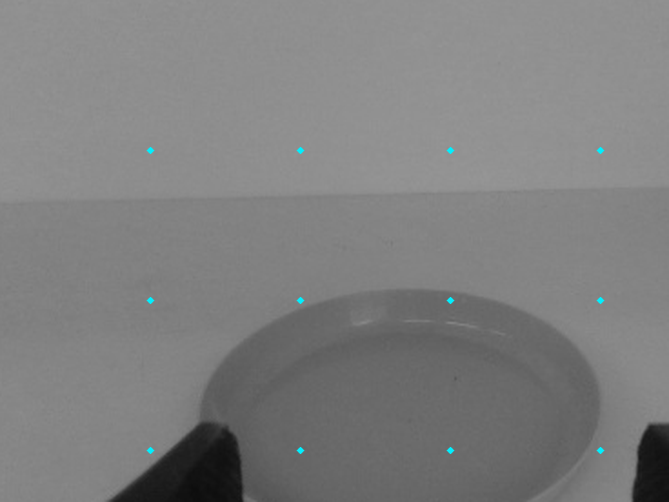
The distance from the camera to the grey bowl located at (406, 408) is 40.1cm.
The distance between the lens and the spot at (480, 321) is 44.8cm.
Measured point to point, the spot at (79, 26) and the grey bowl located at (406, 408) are 39.7cm apart.
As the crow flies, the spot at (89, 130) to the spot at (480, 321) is 37.0cm.
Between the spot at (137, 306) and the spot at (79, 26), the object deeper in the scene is the spot at (79, 26).
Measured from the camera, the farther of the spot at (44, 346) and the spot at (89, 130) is the spot at (89, 130).
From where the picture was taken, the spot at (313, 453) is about 37.5cm away.
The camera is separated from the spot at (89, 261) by 58.6cm.
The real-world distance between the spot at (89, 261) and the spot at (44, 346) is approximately 11.2cm.
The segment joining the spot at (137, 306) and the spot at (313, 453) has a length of 19.3cm.
